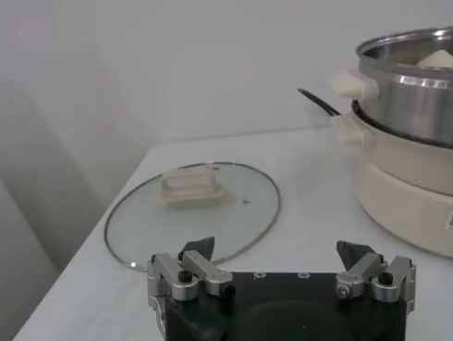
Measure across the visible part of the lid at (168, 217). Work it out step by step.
Real span ≈ 27.9 cm
Endpoints: (105, 224), (279, 206)
Apparent span = √((279 − 105)² + (224 − 206)²) = 175 px
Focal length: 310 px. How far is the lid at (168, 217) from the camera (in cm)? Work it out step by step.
Depth = focal length × real span ÷ apparent span = 310 × 27.9 ÷ 175 = 49.4 cm
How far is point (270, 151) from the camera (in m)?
0.639
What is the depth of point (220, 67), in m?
0.649
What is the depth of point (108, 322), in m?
0.336
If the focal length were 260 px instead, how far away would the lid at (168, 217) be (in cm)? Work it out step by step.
Depth = focal length × real span ÷ apparent span = 260 × 27.9 ÷ 175 = 41.5 cm
